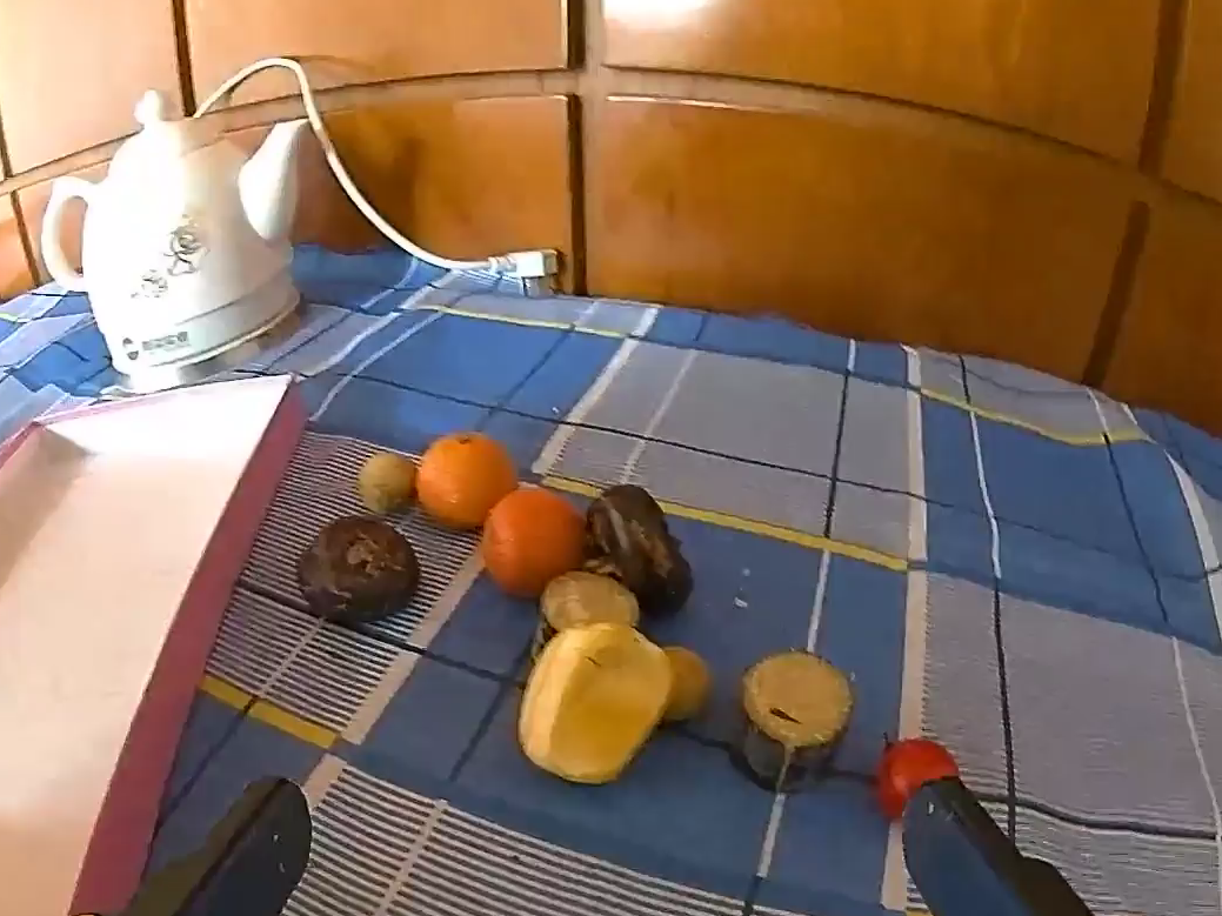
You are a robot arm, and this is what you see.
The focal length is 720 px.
In image coordinates, is the yellow fruit near <596, 690> located right or left of the red tomato near <910, 760>?
A: left
B: right
A
Relative to the white ceramic kettle, is the yellow fruit near <596, 690> closer to or farther from the camera?
A: farther
B: closer
B
Tell me whether the white ceramic kettle has to head closer to the camera or farther from the camera to reach the red tomato near <910, 760>.
A: farther
B: closer
B
